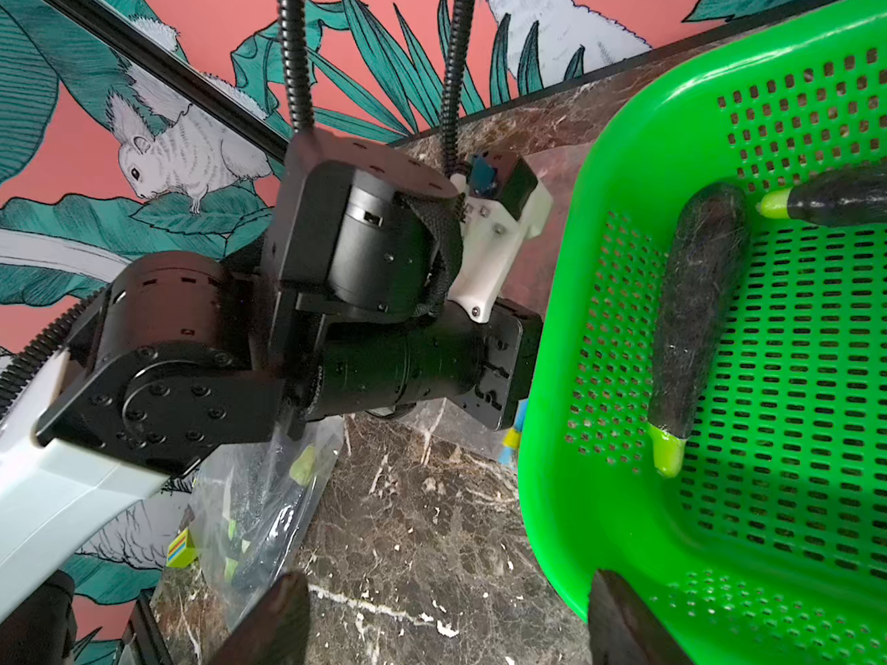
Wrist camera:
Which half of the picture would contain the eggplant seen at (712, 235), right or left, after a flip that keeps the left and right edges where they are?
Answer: right
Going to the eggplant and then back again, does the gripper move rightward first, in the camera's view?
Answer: yes
